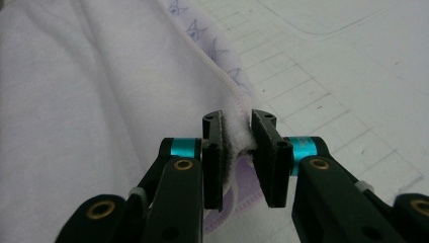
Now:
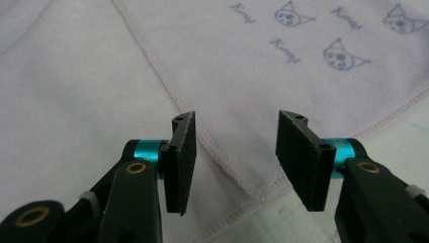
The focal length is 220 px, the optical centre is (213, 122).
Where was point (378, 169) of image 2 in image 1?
on the gripper
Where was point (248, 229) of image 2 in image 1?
hidden
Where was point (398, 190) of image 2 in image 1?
on the gripper
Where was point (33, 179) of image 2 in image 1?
[141, 143]
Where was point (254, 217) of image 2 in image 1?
hidden
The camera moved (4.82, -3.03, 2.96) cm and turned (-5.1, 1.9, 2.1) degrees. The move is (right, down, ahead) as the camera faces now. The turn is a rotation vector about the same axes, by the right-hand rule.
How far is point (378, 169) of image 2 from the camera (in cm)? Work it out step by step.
Same point in image 1: it moves with the camera, so can't triangulate
Depth ≈ 6.5 cm
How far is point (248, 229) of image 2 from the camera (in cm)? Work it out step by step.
Same point in image 1: hidden, so can't triangulate
Depth ≈ 11.2 cm
